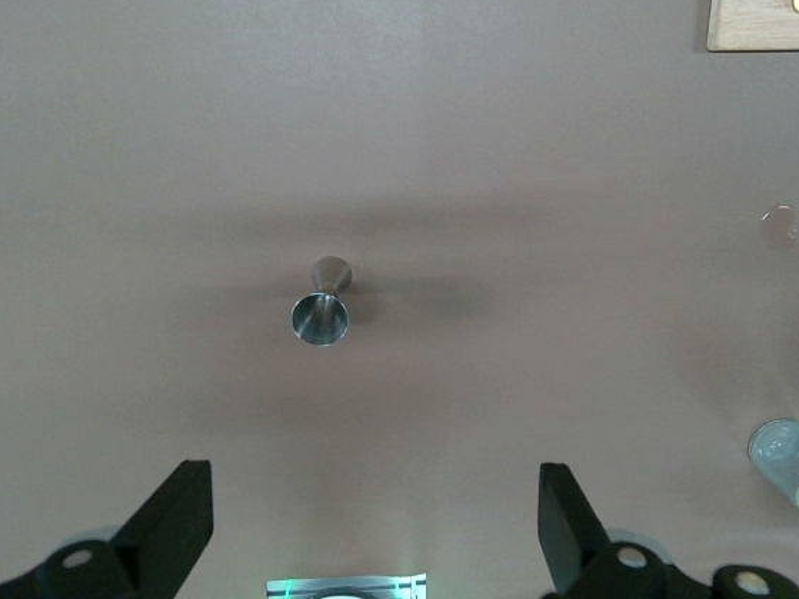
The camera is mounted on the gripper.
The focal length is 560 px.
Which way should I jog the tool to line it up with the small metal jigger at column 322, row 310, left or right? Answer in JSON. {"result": "left"}
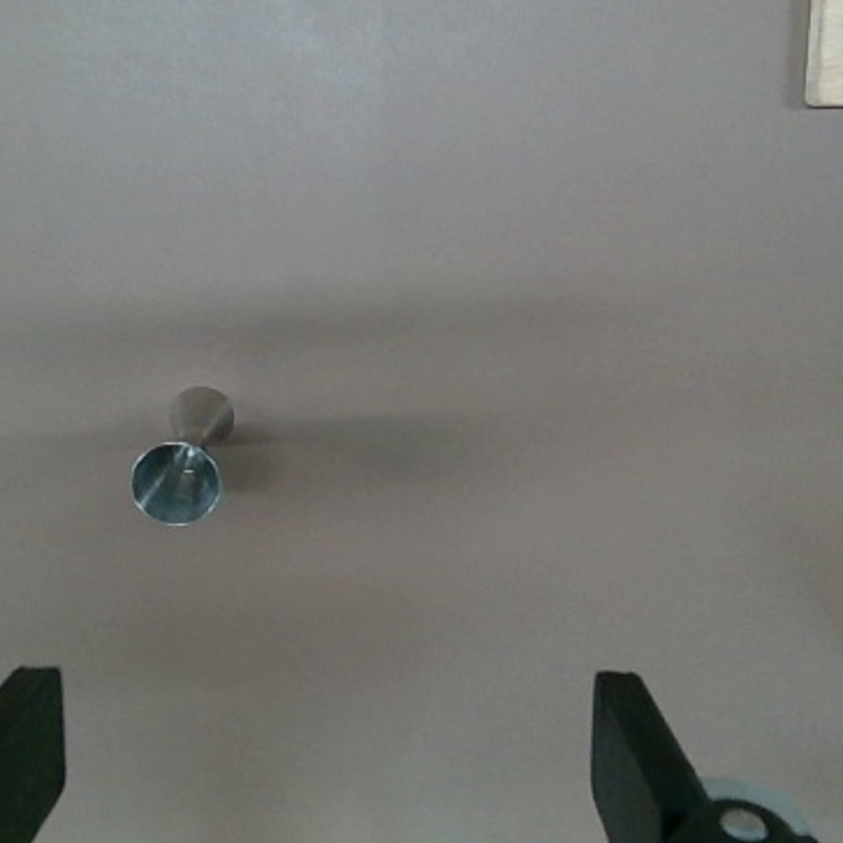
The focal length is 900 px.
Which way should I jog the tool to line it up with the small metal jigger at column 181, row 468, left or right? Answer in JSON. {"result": "left"}
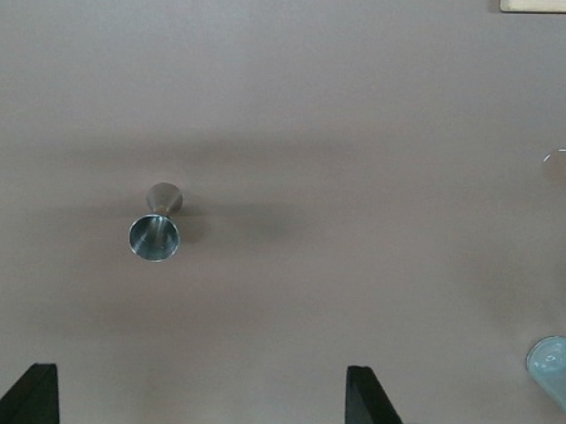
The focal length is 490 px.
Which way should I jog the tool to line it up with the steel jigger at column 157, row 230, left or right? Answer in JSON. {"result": "left"}
